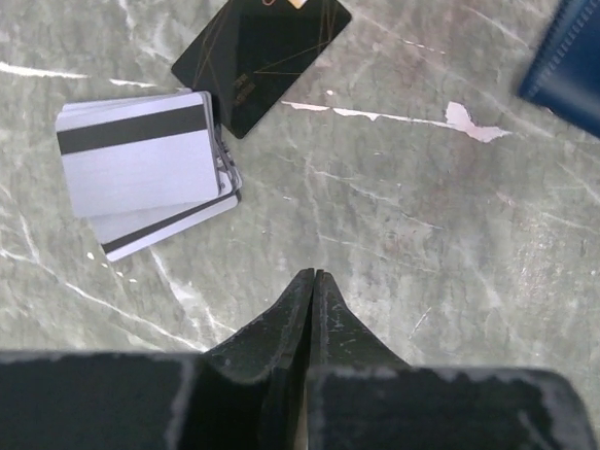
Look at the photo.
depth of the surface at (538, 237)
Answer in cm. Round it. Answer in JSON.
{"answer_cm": 21}
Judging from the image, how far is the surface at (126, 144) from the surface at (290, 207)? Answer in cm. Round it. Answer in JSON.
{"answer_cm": 9}
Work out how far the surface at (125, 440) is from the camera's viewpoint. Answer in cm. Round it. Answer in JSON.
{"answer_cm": 3}
